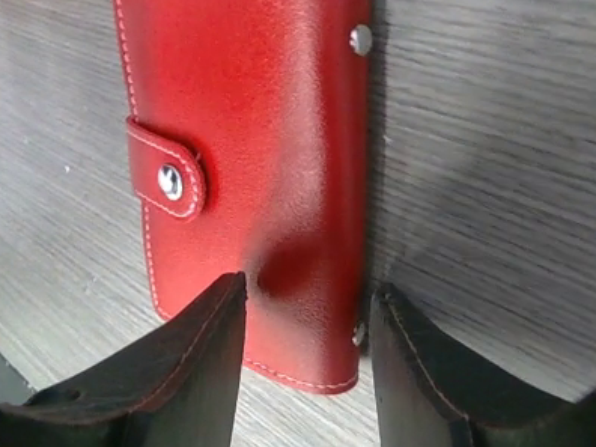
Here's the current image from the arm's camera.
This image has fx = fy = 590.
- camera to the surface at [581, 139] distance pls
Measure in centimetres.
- The surface at [581, 139] sits about 10.6 cm away.
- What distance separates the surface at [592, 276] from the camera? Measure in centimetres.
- 11.2 cm.
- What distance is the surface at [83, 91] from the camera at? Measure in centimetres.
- Roughly 21.9 cm from the viewpoint.
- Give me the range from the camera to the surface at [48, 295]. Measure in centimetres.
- About 30.3 cm.
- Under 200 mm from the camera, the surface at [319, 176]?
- yes
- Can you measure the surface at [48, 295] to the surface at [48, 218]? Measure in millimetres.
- They're about 50 mm apart.
